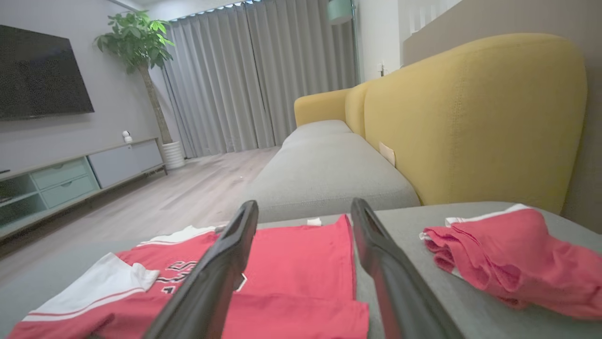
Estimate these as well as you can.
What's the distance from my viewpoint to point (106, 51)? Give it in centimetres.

259.8

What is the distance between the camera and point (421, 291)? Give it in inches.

2.5

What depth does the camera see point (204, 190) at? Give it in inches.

82.0

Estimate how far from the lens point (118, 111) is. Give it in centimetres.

269.1

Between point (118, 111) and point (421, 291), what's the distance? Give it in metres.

3.559

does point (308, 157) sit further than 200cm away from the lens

nope

